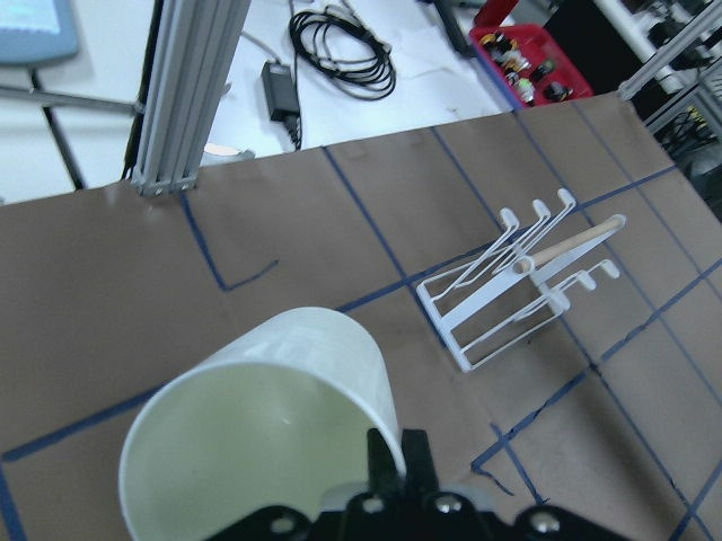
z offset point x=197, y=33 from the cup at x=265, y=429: 0.228 meters
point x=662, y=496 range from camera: 0.741 meters
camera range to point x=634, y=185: 1.148 meters
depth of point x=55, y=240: 0.535 meters
